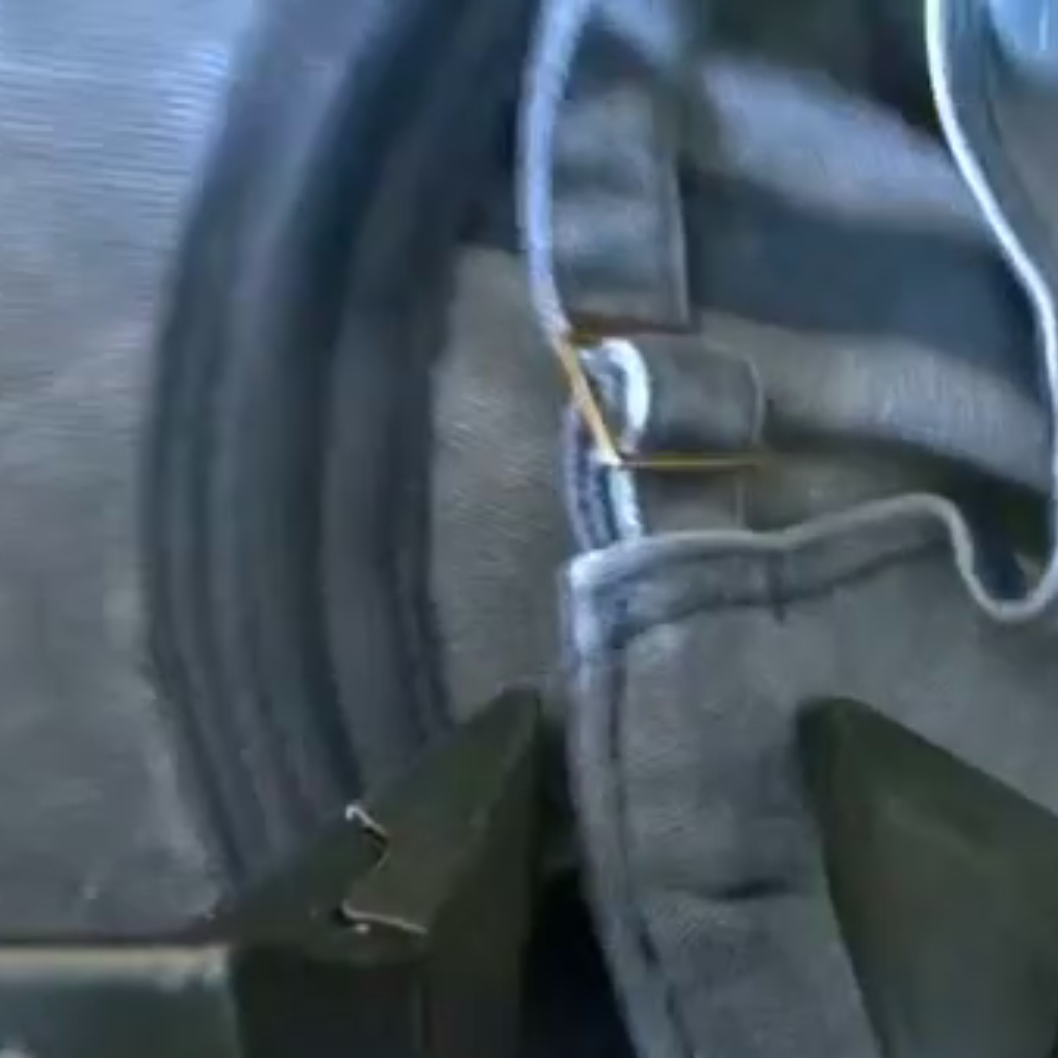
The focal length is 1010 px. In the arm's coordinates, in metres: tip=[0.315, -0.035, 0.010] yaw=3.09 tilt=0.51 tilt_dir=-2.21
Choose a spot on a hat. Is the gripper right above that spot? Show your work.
Hat: pixel (678, 844)
Spot straight below the gripper: (702, 746)
Gap right in the picture ≈ -0.006 m
Gap up in the picture ≈ -0.008 m
Picture right, in the arm's axes = (cos(yaw), sin(yaw)) = (cos(3.09), sin(3.09)) = (-0.999, 0.052)
Picture up, in the arm's axes = (-sin(yaw), cos(yaw)) = (-0.052, -0.999)
Move = gap right × picture right + gap up × picture up = -0.006 × (-0.999, 0.052) + (-0.008) × (-0.052, -0.999) = (0.006, 0.008) m
New position = tip + move = (0.315, -0.035) + (0.006, 0.008) = (0.321, -0.027) m
Distance to move = √(0.006² + 0.008²) = 0.010 m
Lined up (within 0.02 m)? 0.010 < 0.02, so yes
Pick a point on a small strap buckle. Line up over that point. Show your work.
Small strap buckle: pixel (660, 407)
Spot straight below the gripper: (702, 746)
Gap right in the picture ≈ -0.007 m
Gap up in the picture ≈ 0.036 m
Picture right, in the arm's axes = (cos(yaw), sin(yaw)) = (cos(3.09), sin(3.09)) = (-0.999, 0.052)
Picture up, in the arm's axes = (-sin(yaw), cos(yaw)) = (-0.052, -0.999)
Move = gap right × picture right + gap up × picture up = -0.007 × (-0.999, 0.052) + 0.036 × (-0.052, -0.999) = (0.005, -0.036) m
New position = tip + move = (0.315, -0.035) + (0.005, -0.036) = (0.320, -0.071) m
Distance to move = √(0.005² + (-0.036)²) = 0.036 m
Lined up before the move (within 0.02 m)? 0.036 ≥ 0.02, so no
